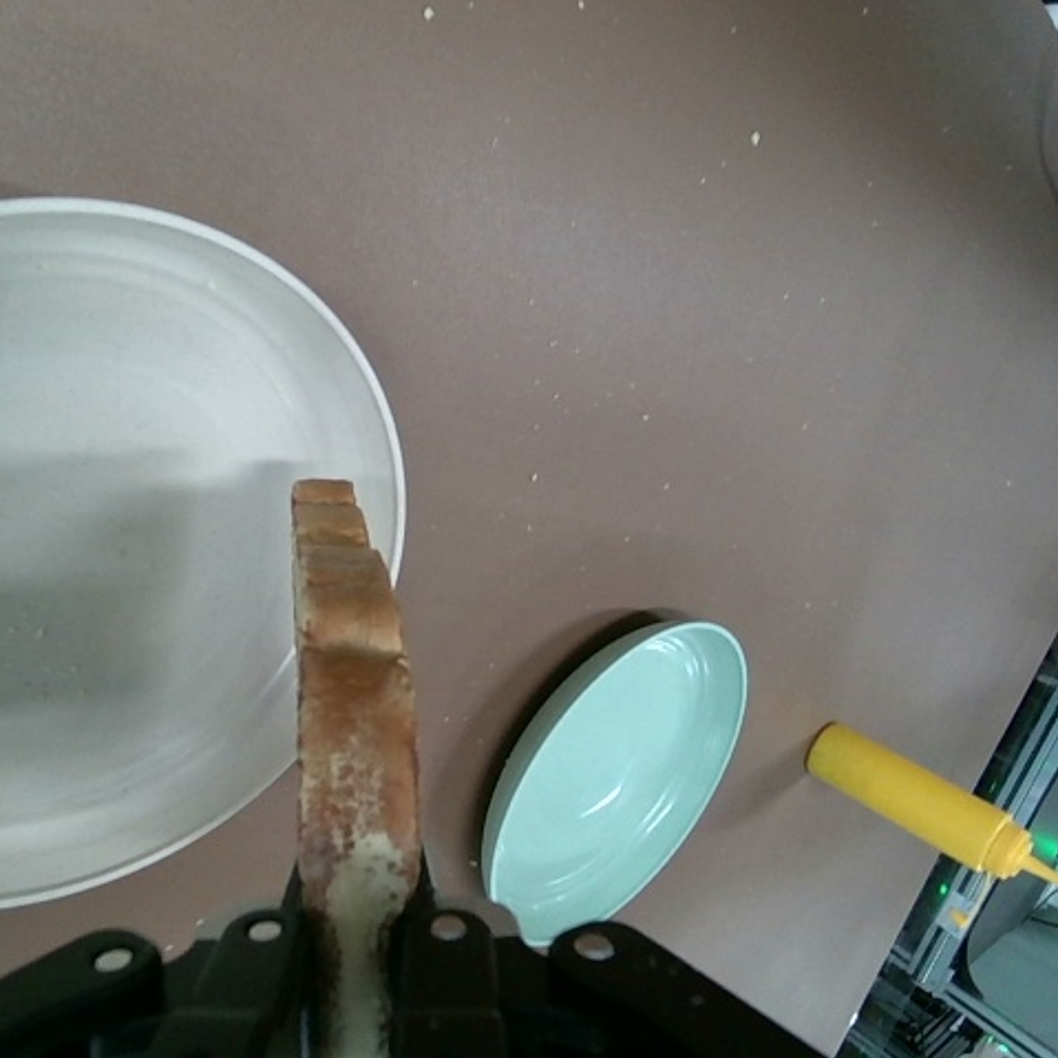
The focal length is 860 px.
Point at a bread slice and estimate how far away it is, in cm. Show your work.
Pixel: (361, 849)
Endpoints: (301, 770), (416, 768)
Apparent span = √((416 − 301)² + (770 − 768)²) = 115 px
Actual span ≈ 1.6 cm
Depth = focal length × actual span / apparent span = 860 × 1.6 / 115 = 12.0 cm
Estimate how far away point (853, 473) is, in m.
0.562
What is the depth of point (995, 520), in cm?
79.1
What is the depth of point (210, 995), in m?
0.099
